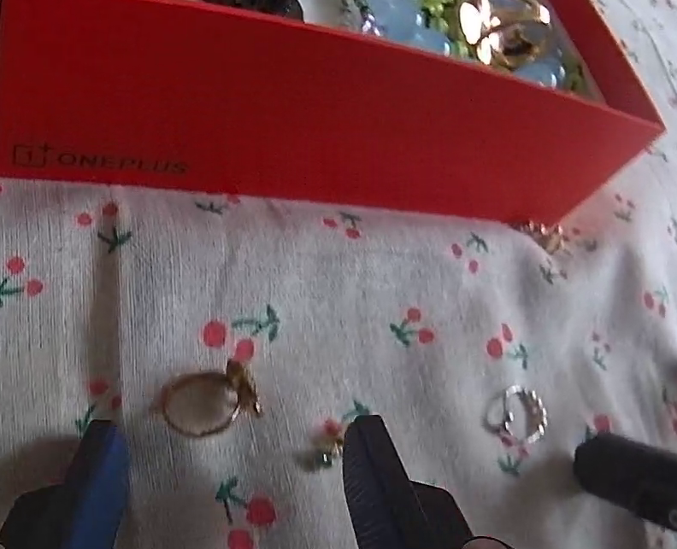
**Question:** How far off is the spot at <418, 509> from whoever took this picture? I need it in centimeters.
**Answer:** 8.7 centimeters

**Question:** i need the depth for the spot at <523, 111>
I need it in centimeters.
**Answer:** 14.7 centimeters

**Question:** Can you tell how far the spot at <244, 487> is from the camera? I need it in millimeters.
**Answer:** 123 millimeters

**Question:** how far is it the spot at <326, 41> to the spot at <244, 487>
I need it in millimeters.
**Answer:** 91 millimeters

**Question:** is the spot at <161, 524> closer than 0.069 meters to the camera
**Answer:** No

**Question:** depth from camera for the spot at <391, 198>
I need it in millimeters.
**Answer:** 170 millimeters

